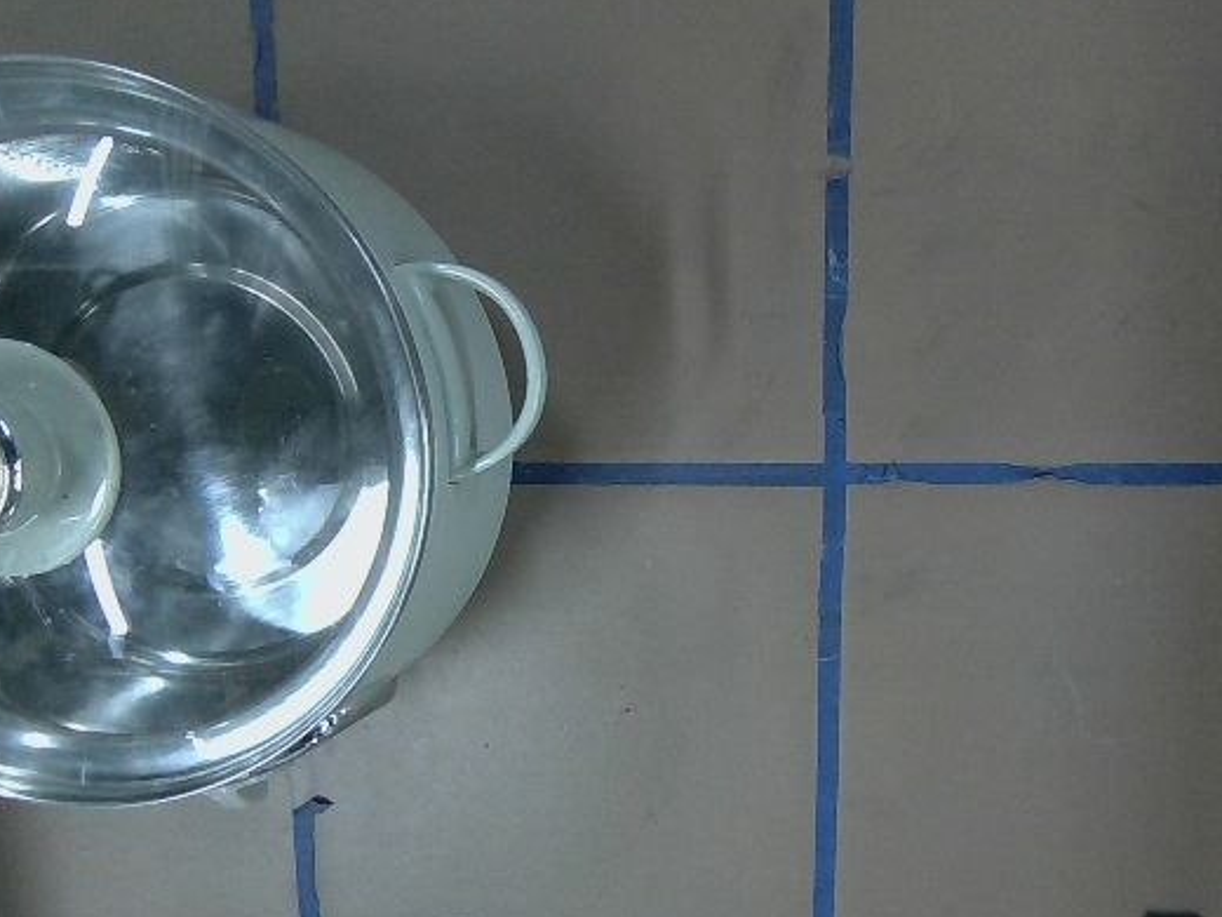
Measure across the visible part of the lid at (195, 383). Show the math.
Actual size: about 22.5 cm
Opposite edges: (195, 99), (195, 788)
Size in the image = 788 - 99 = 689 px
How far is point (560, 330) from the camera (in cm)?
47.6
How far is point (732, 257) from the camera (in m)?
0.470
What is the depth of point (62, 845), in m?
0.521
